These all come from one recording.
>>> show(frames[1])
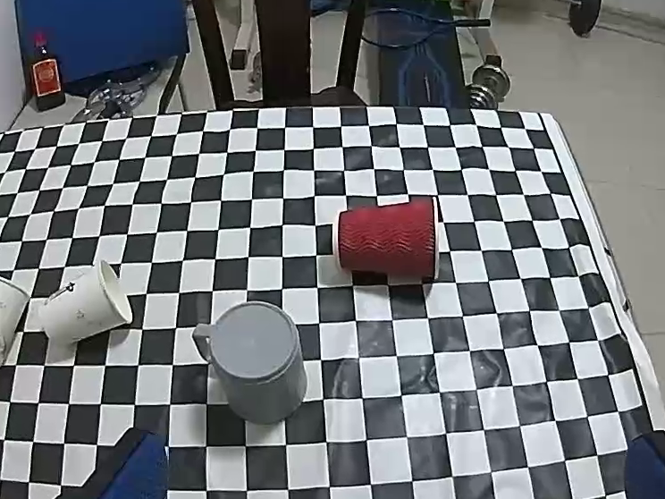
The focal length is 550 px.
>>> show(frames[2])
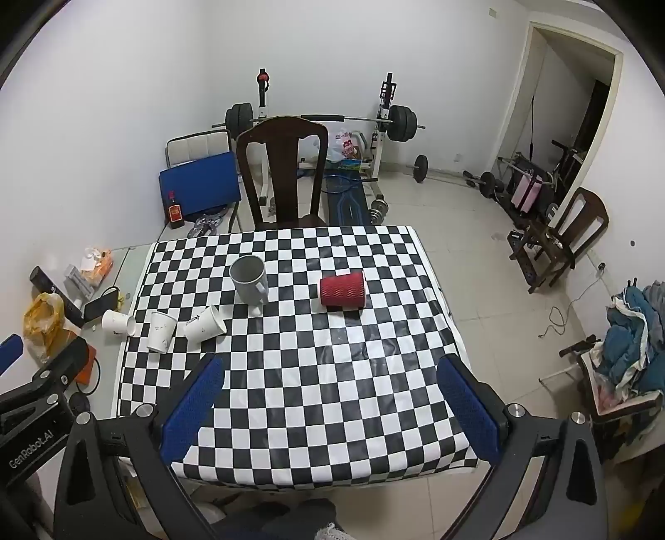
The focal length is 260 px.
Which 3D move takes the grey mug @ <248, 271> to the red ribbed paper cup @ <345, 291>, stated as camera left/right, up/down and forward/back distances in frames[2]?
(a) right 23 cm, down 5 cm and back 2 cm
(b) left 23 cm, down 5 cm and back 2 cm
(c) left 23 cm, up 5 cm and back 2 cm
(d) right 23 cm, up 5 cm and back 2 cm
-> (a) right 23 cm, down 5 cm and back 2 cm
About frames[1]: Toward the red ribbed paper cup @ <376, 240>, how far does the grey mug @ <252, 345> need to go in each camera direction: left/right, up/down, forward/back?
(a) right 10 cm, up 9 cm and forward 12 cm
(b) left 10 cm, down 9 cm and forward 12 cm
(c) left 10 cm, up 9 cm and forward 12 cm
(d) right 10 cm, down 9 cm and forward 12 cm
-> (a) right 10 cm, up 9 cm and forward 12 cm
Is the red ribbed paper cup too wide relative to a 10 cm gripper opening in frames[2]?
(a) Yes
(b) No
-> (b) No
